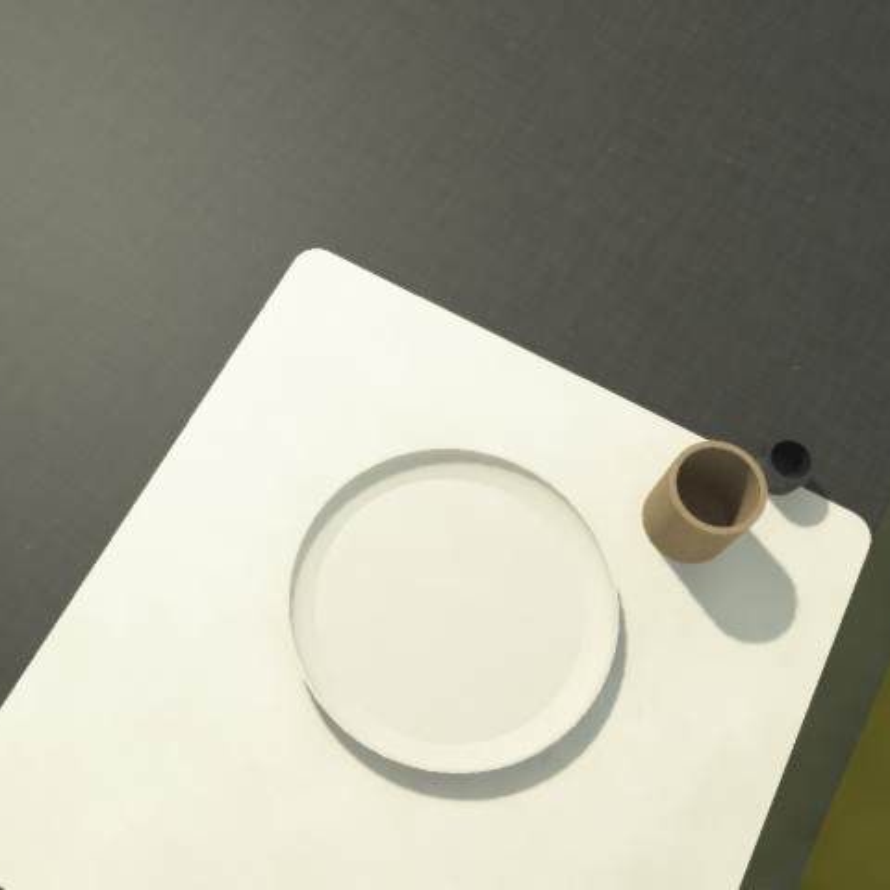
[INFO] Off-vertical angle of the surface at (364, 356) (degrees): 90 deg
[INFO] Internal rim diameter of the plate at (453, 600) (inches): 8.1 inches
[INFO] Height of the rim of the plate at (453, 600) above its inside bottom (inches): 0.5 inches
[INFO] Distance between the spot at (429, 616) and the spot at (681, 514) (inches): 6.6 inches
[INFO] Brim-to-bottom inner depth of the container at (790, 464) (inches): 0.8 inches
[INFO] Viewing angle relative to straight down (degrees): 23 deg
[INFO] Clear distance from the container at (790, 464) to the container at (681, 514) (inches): 1.0 inches
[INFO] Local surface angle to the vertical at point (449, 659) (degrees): 90 deg
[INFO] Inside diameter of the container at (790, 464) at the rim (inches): 1.1 inches
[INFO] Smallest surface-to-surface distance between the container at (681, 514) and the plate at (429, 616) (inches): 1.4 inches
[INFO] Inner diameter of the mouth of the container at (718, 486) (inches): 2.1 inches
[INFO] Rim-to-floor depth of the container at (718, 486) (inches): 2.5 inches
